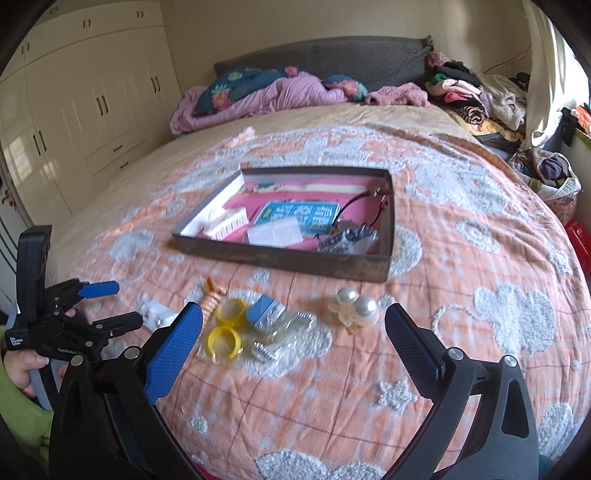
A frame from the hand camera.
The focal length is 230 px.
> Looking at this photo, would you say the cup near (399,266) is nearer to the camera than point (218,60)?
can't see any cup
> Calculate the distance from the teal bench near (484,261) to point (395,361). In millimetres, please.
can't see any teal bench
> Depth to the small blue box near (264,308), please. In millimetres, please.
199
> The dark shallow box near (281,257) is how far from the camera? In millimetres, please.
255
